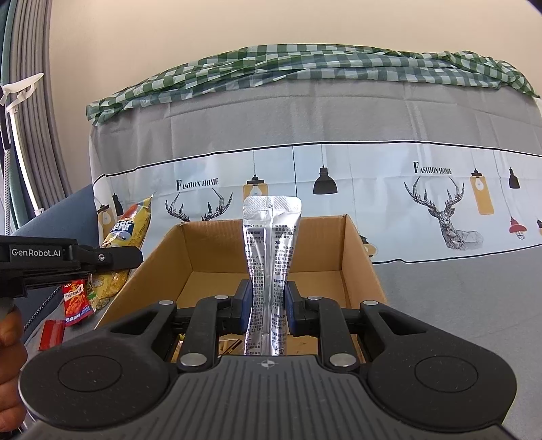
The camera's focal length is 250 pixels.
Based on this photo, what's the distance between pixel (303, 24) and pixel (174, 213)?
A: 0.706 m
B: 1.014 m
Answer: A
What's the as-the-crow-flies distance from pixel (192, 37) to pixel (390, 117)?
A: 0.342 m
B: 0.173 m
C: 0.675 m
Answer: C
Tell me the distance from the viewpoint to pixel (390, 117).
A: 0.552 m
B: 0.262 m
Answer: A
How far into the scene is pixel (174, 213), counting from the camera?
A: 0.950 m
B: 0.633 m
Answer: B
In this image, is pixel (424, 202) over 1.3 m away from the camera?
A: No
B: Yes
Answer: A
So is pixel (313, 267) further from the camera than 0.2 m, would you say?
A: No
B: Yes
Answer: B
